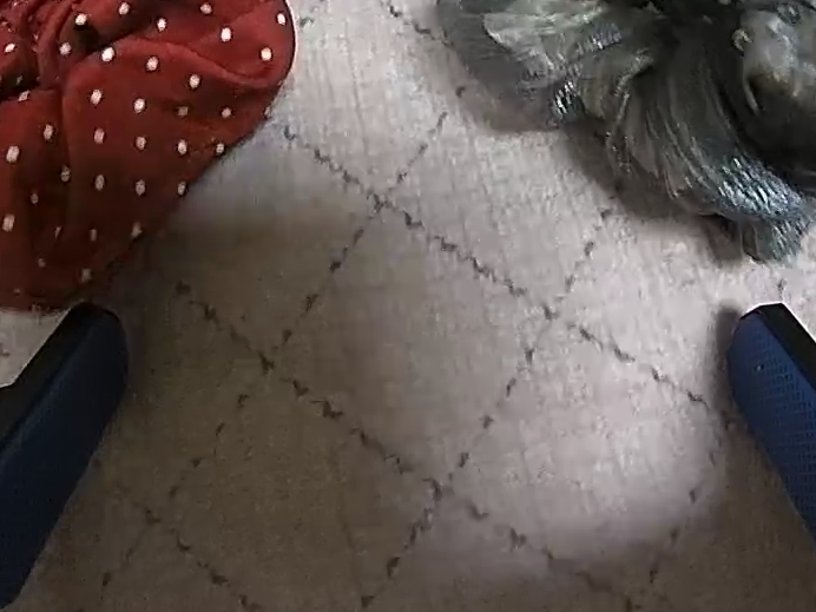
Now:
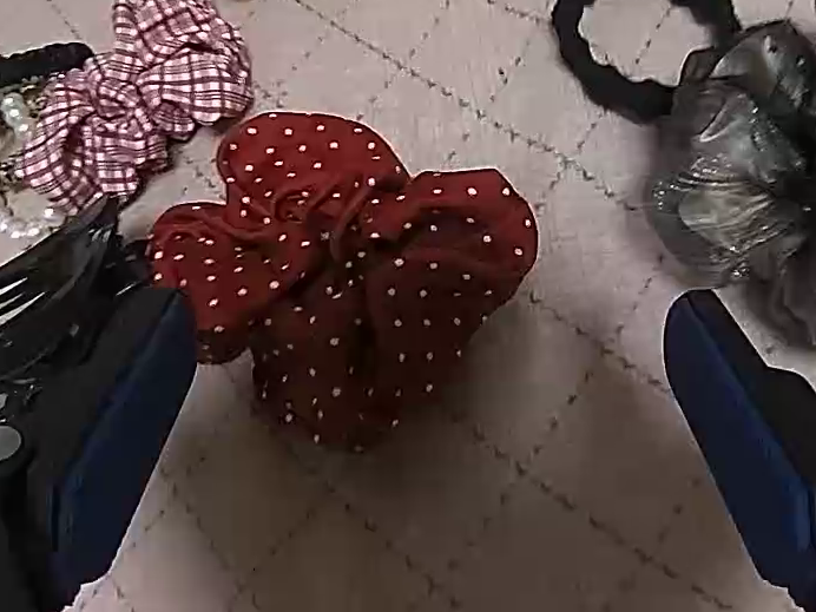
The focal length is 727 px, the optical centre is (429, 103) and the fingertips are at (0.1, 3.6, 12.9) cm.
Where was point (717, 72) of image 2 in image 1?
out of view
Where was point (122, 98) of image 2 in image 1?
out of view
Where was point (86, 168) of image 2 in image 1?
out of view
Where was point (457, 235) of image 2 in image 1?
[190, 31]
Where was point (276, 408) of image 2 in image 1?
out of view
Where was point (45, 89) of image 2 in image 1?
out of view
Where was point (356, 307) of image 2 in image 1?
[48, 114]
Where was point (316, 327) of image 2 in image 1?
out of view
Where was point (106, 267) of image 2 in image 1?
out of view
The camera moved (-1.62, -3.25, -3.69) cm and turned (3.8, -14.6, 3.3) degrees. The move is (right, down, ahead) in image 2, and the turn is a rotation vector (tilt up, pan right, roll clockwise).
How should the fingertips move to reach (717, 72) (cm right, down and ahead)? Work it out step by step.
Match in image 1: out of view, so can't triangulate
Depth: about 15.0 cm
Right of the camera: about 6.3 cm
Down from the camera: about -0.7 cm
Offset = (right, down, depth) - fingertips = (6.3, -0.7, 15.0) - (0.1, 3.6, 12.9) = (6.2, -4.3, 2.1) cm
Would closing now pinch that exact spot? no
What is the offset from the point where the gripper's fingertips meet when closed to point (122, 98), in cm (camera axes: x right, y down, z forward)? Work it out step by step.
Match in image 1: out of view, so can't triangulate
Depth: about 21.4 cm
Right of the camera: about -9.7 cm
Down from the camera: about -0.2 cm
Offset = (right, down, depth) - fingertips = (-9.7, -0.2, 21.4) - (0.1, 3.6, 12.9) = (-9.8, -3.8, 8.5) cm
Would closing now pinch that exact spot? no
